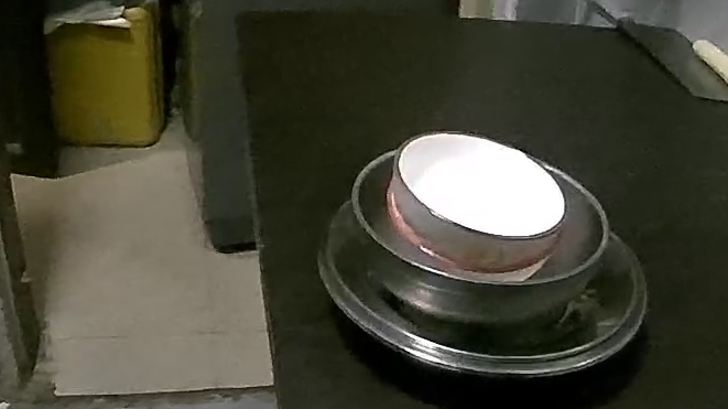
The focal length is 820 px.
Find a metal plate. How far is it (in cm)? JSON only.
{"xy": [599, 323], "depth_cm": 37.7}
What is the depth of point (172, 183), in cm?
190.0
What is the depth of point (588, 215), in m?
0.398
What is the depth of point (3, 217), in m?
1.198
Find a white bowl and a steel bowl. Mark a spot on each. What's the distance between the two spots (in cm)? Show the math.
White bowl: at (477, 203), depth ≈ 37.3 cm
Steel bowl: at (446, 293), depth ≈ 36.2 cm
Difference across the image ≈ 4.3 cm
Depth difference = 37.3 - 36.2 = 1.1 cm
Straight-line distance = √(difference across the image² + depth difference²) = √(4.3² + 1.1²) = 4.4 cm
